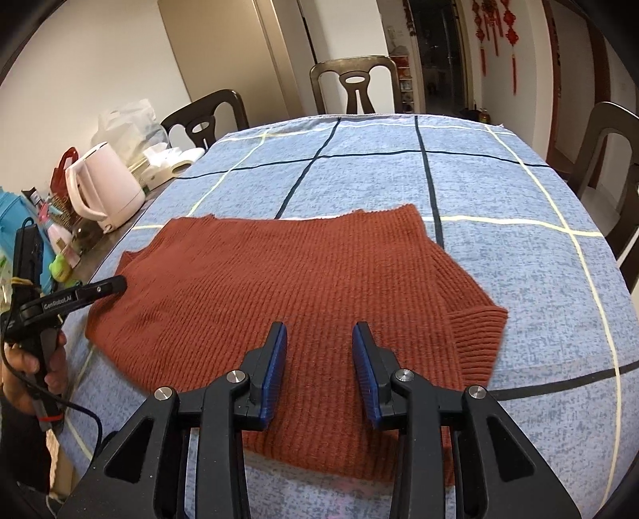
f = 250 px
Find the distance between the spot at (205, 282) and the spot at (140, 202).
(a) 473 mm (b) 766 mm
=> a
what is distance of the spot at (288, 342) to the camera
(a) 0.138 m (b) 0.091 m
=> a
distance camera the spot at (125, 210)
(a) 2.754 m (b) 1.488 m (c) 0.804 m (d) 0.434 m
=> d
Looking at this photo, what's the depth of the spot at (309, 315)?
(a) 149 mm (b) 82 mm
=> a
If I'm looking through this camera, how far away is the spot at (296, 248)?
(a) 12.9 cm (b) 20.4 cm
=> b
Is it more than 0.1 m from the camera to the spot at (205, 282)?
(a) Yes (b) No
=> a
